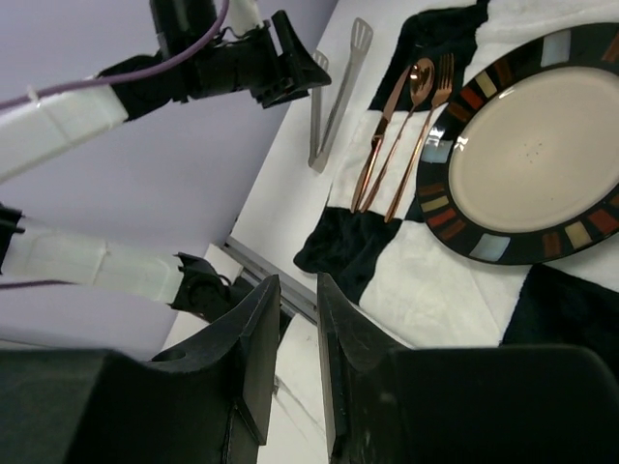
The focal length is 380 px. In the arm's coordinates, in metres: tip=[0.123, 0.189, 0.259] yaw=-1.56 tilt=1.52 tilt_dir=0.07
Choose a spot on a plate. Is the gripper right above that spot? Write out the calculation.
Plate: at (518, 168)
Where the gripper would land: (543, 382)
Error right in the picture ≈ 0.043 m, after correcting for the viewing angle (in raw pixels, the point is left of the landing spot)
Error up in the picture ≈ 0.177 m
Picture right, in the arm's axes = (cos(yaw), sin(yaw)) = (cos(-1.56), sin(-1.56)) = (0.011, -1.000)
Picture up, in the arm's axes = (-sin(yaw), cos(yaw)) = (1.000, 0.011)
Move = error right · picture right + error up · picture up = 0.043 · (0.011, -1.000) + 0.177 · (1.000, 0.011) = (0.177, -0.041) m
Goal = tip + move = (0.123, 0.189) + (0.177, -0.041) = (0.300, 0.148) m
Distance to move = √(0.177² + (-0.041)²) = 0.182 m
Lined up (within 0.02 m)? 0.182 ≥ 0.02, so no
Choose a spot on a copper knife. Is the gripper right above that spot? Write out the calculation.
Copper knife: at (390, 106)
Where the gripper would land: (543, 382)
Error right in the picture ≈ -0.066 m
Error up in the picture ≈ 0.371 m
Picture right, in the arm's axes = (cos(yaw), sin(yaw)) = (cos(-1.56), sin(-1.56)) = (0.011, -1.000)
Picture up, in the arm's axes = (-sin(yaw), cos(yaw)) = (1.000, 0.011)
Move = error right · picture right + error up · picture up = -0.066 · (0.011, -1.000) + 0.371 · (1.000, 0.011) = (0.370, 0.070) m
Goal = tip + move = (0.123, 0.189) + (0.370, 0.070) = (0.493, 0.259) m
Distance to move = √(0.370² + 0.070²) = 0.377 m
Lined up (within 0.02 m)? 0.377 ≥ 0.02, so no
